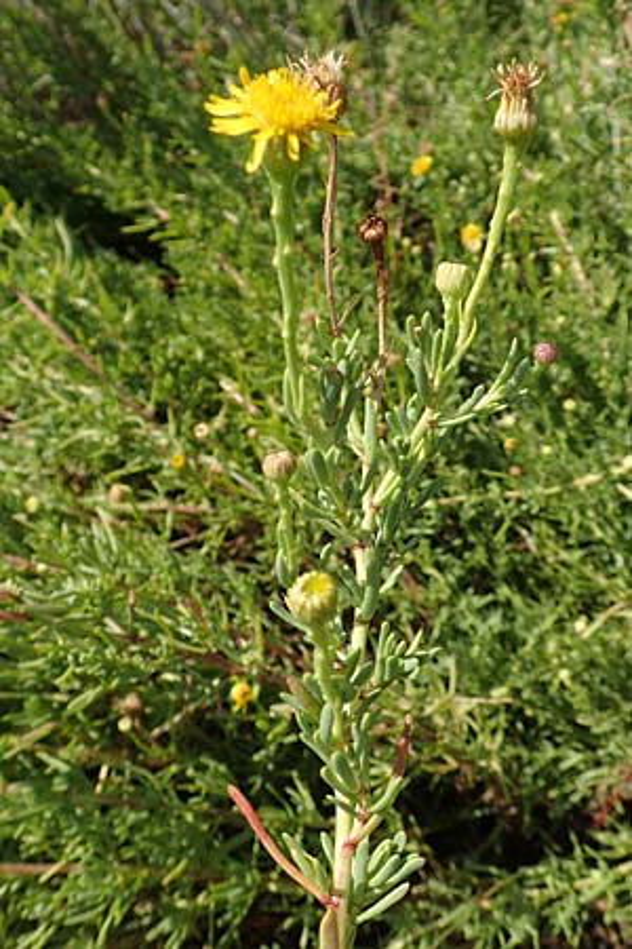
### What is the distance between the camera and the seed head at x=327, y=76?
30.5 centimetres.

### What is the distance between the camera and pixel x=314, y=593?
28.1 centimetres.

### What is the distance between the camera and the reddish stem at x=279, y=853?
29.9 centimetres.

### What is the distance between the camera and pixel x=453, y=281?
29.9 centimetres.

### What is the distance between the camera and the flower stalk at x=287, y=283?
28.1 centimetres.

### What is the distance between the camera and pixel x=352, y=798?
30.0 centimetres.

